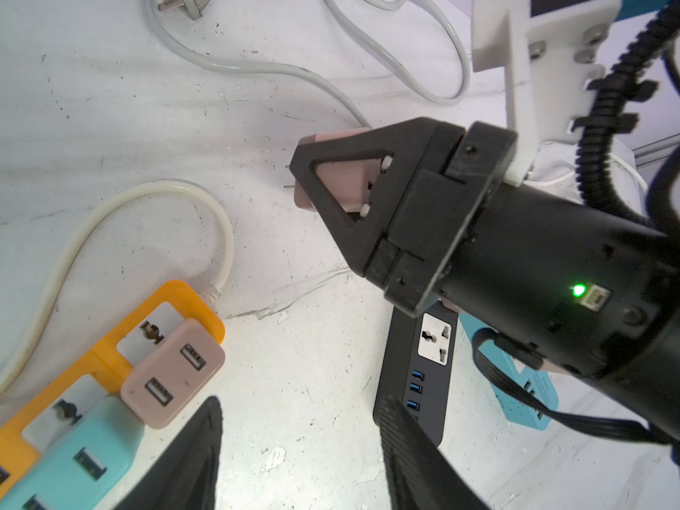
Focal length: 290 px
1. A gripper starting at the camera moves straight at a fixed speed. Which of the teal plastic charger at (81, 459) or the orange plastic power strip at (178, 300) takes more time to reach?
the orange plastic power strip
2. To centre the orange plastic power strip at (178, 300) in view, should the wrist camera pan left or right?
left
3. Would the orange plastic power strip at (178, 300) mostly fit inside a crop of the image's right half?
no
4. If the photo were read like a map with north at the top, which of the orange plastic power strip at (178, 300) or the teal plastic charger at (81, 459) would be further south?
the teal plastic charger
